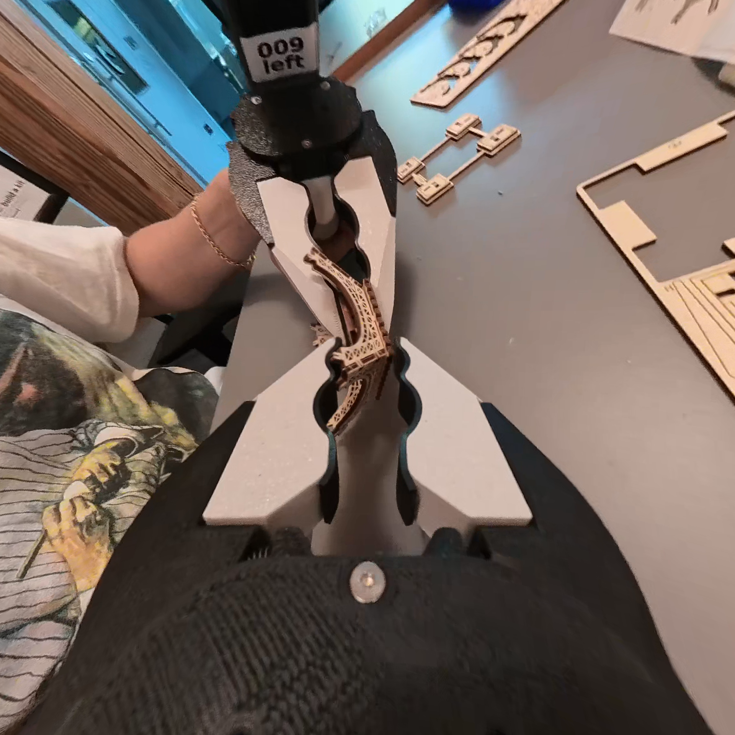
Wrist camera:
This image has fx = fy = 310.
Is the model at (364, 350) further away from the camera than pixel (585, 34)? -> no
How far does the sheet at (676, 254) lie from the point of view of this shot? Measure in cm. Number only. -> 13.9
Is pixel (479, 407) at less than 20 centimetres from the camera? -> yes
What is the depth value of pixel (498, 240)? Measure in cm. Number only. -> 20.0
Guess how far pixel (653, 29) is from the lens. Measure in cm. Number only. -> 20.9
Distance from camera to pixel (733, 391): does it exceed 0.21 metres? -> no
